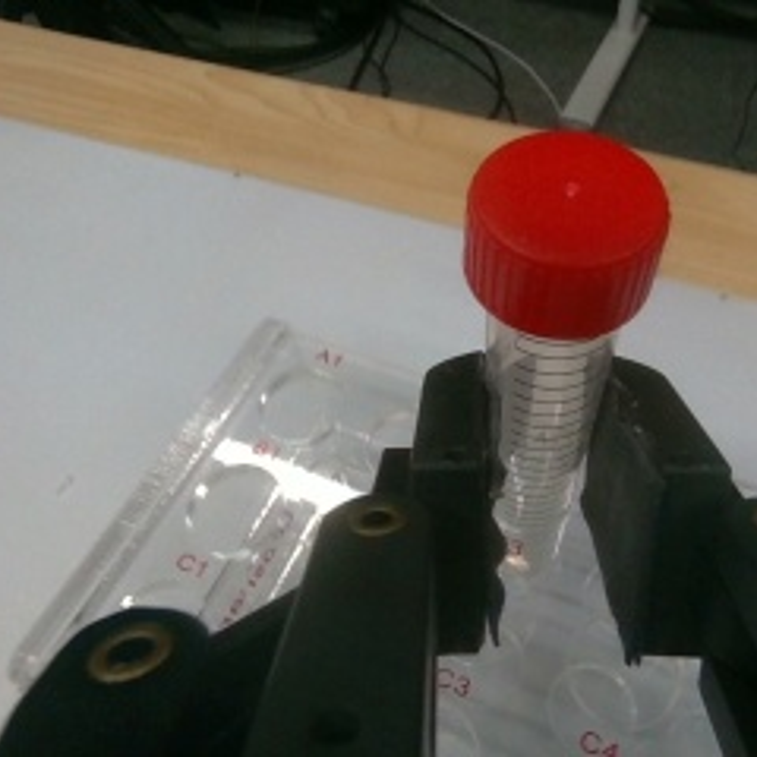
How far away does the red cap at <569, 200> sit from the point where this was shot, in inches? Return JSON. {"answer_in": 2.2}
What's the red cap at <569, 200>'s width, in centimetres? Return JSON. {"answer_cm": 1.6}
